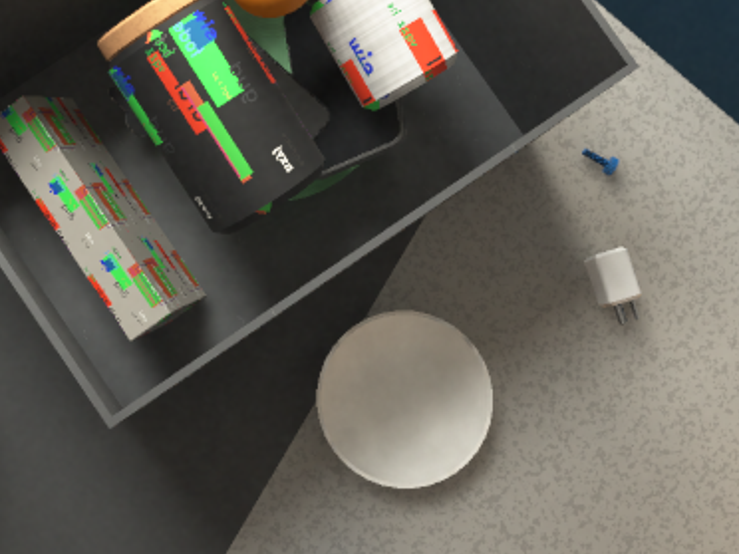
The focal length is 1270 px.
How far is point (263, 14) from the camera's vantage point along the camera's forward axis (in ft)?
2.583

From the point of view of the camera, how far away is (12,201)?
36.56 inches

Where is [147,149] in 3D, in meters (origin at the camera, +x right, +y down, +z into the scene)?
(-0.167, -0.097, 0.948)

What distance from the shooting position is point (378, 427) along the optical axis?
0.955 meters

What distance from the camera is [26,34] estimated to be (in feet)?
2.768

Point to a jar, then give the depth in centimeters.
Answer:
(380, 24), 80.4 centimeters

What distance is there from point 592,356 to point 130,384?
35.1 cm

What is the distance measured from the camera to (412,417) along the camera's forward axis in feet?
3.149

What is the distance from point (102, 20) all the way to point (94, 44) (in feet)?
0.094

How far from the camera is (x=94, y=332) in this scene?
92.9cm

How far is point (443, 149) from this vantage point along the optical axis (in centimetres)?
98.4

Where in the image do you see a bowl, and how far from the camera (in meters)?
(404,400), 0.960 meters

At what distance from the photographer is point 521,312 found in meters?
0.985

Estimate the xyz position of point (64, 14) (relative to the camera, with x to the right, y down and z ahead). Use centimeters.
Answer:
(-21.0, -18.2, 85.8)
